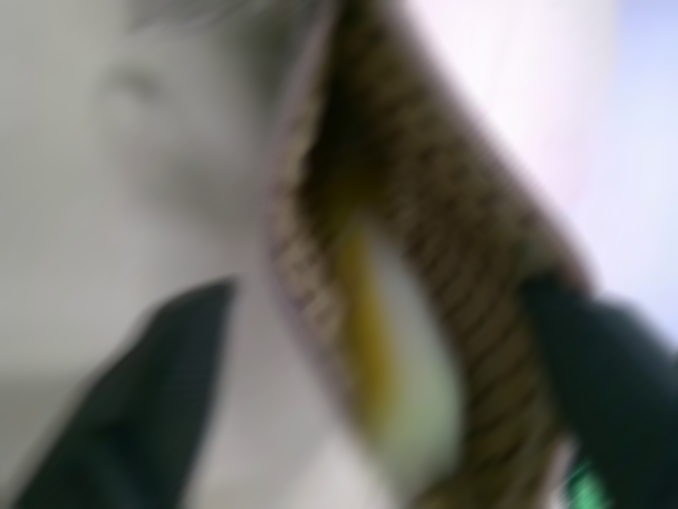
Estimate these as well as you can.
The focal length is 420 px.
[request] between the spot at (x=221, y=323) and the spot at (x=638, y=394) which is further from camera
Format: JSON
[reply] {"value": "spot at (x=221, y=323)"}
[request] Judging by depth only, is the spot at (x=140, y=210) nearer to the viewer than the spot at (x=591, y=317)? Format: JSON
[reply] {"value": false}
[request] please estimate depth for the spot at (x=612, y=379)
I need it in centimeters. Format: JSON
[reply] {"value_cm": 7}
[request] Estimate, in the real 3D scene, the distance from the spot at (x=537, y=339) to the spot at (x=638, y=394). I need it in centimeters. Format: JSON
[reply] {"value_cm": 2}
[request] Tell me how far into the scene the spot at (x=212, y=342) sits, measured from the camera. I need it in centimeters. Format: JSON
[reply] {"value_cm": 9}
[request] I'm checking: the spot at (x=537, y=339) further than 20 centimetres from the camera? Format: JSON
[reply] {"value": false}
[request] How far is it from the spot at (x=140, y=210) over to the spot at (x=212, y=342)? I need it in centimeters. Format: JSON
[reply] {"value_cm": 7}
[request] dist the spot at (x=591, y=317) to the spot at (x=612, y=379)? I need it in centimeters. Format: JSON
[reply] {"value_cm": 1}
